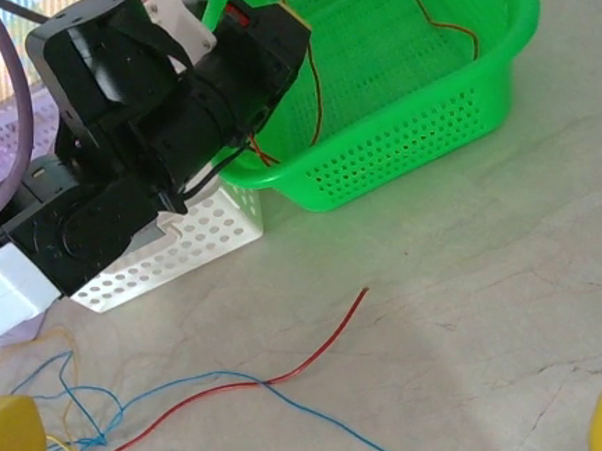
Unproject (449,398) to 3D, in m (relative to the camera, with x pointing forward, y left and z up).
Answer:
(0.339, -0.092, -0.107)

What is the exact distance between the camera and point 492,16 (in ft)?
1.415

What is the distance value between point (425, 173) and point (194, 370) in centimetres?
24.8

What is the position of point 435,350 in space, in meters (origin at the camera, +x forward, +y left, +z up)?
(0.361, -0.089, -0.082)

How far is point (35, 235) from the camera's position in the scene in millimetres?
292

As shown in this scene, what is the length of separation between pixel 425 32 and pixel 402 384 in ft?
1.165

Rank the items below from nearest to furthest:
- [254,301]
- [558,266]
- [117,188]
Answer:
1. [117,188]
2. [558,266]
3. [254,301]

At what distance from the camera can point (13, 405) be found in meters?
0.089

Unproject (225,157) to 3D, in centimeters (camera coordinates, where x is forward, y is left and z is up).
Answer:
(39.8, 5.5, 4.9)

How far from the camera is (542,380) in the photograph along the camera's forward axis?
0.319 m

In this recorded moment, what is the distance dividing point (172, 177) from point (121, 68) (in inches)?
2.78

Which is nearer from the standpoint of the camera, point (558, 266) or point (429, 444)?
point (429, 444)

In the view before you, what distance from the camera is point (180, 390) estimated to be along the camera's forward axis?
0.442m

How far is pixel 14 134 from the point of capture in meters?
0.771

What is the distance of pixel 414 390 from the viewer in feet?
1.156

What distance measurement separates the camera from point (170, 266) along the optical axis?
1.634 ft

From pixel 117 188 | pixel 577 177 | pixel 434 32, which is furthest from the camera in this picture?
pixel 434 32

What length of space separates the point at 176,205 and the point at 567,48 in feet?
1.140

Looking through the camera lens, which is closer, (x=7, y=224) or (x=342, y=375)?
(x=7, y=224)

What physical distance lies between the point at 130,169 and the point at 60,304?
1.052 ft

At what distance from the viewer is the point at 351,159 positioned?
40.7 cm

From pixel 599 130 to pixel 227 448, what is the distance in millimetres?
354

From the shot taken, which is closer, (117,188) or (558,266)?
(117,188)
